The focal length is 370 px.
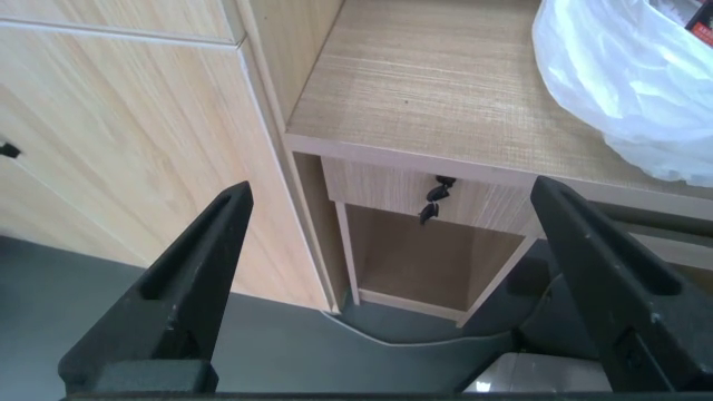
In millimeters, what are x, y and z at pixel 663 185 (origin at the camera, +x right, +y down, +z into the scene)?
(293, -22, 334)

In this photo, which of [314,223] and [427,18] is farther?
[314,223]

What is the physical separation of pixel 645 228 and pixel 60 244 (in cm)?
120.9

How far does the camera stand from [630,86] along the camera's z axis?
29.3cm

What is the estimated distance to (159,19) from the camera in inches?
10.84

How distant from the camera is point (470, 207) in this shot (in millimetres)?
444

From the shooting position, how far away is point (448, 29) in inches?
18.21

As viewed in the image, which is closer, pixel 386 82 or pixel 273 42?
pixel 273 42

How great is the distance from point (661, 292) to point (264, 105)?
12.87 inches

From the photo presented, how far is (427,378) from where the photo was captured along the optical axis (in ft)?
2.96

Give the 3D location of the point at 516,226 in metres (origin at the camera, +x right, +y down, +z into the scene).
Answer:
(0.211, 0.024, 0.461)

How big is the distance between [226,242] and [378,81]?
356mm

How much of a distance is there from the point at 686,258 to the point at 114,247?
103.4cm

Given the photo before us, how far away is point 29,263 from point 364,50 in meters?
1.31

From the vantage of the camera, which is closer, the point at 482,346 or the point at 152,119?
the point at 152,119

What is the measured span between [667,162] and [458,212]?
21.0 cm

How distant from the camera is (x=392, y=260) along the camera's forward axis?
3.039 ft

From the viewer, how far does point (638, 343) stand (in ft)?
0.26

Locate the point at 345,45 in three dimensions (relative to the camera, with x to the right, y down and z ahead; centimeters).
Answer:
(-0.8, -20.5, 45.2)

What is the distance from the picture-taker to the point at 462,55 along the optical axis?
436 millimetres

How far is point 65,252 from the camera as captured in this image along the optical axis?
114.8 cm

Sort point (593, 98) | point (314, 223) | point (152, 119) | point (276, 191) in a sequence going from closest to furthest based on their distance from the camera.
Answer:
1. point (593, 98)
2. point (152, 119)
3. point (276, 191)
4. point (314, 223)

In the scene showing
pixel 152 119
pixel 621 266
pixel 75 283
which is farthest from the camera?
pixel 75 283
